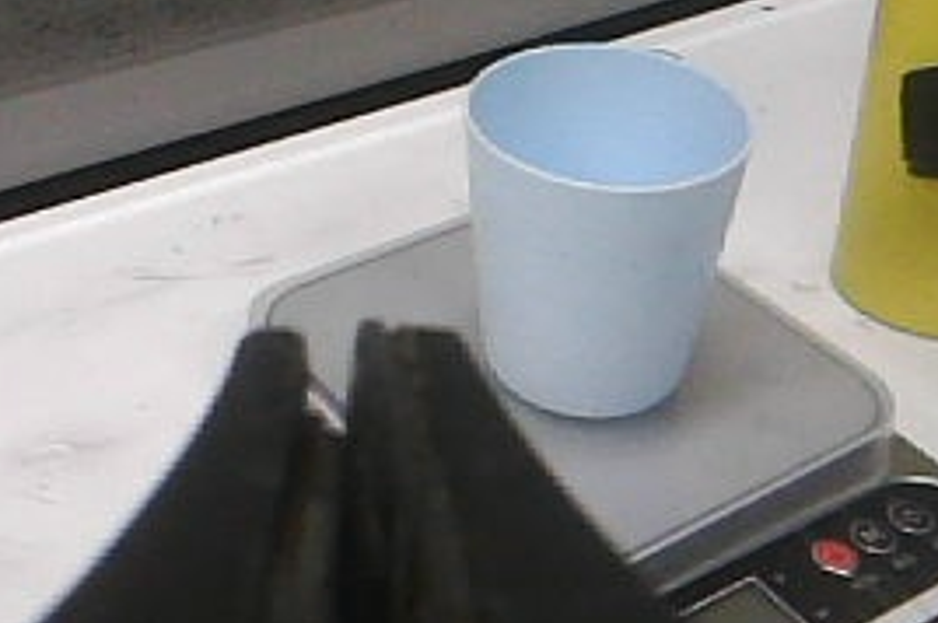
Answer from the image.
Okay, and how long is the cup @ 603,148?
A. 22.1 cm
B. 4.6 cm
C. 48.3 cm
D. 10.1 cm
D
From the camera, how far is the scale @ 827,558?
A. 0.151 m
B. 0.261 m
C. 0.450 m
C
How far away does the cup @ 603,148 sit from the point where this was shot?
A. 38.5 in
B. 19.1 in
B
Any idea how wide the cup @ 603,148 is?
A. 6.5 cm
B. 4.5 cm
A
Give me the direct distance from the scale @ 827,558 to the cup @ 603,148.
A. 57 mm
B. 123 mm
B
